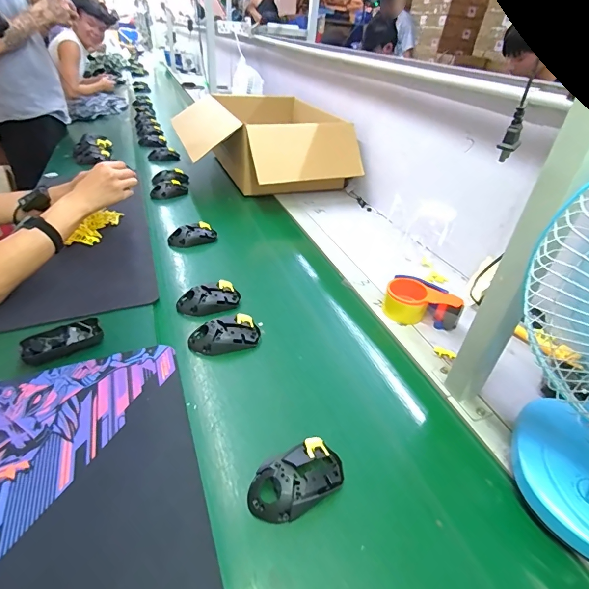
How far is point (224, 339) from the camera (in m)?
0.594
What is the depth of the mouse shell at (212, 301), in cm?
69.3
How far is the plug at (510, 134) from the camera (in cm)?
38.7
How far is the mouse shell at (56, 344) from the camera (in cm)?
56.8
